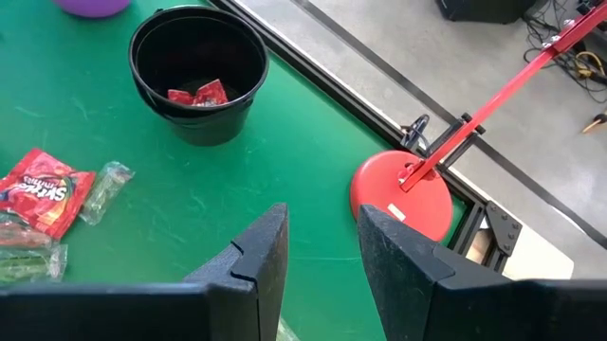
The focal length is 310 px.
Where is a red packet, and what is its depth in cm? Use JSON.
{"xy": [45, 188], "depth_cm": 33.7}
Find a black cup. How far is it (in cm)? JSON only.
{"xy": [196, 46], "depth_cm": 40.4}
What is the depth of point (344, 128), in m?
0.482
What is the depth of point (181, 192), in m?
0.386
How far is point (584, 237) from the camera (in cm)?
160.4
